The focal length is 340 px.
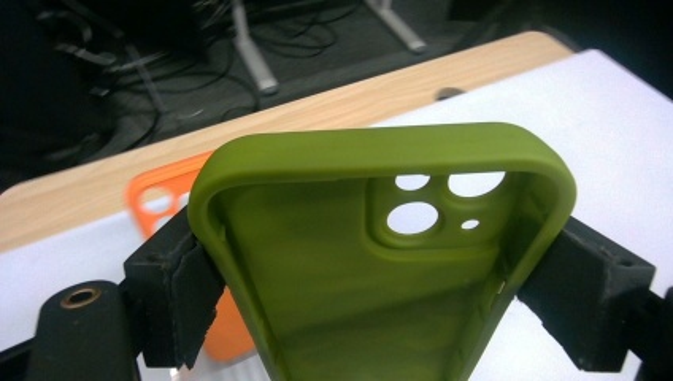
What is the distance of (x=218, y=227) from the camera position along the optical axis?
2.81 inches

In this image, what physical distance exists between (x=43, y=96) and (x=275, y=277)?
1.33 m

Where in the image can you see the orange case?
[162,197]

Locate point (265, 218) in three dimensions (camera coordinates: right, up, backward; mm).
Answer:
(-15, -6, -75)

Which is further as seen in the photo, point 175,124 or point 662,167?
point 175,124

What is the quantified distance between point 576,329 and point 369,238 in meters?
0.05

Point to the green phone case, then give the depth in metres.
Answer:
[380,262], 0.085 metres

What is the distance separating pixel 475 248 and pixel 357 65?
5.062 ft

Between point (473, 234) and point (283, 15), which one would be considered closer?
point (473, 234)

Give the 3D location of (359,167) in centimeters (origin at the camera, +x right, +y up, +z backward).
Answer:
(0.4, 0.4, -6.0)

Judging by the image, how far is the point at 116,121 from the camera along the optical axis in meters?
1.28

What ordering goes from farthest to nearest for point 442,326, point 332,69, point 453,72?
point 332,69, point 453,72, point 442,326

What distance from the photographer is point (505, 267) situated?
0.08m

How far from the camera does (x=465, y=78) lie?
49.6cm

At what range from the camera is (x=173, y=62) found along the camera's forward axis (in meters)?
1.48

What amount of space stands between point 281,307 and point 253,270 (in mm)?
17

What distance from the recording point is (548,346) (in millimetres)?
277

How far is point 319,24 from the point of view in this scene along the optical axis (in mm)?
1676

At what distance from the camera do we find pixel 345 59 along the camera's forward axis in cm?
153.7
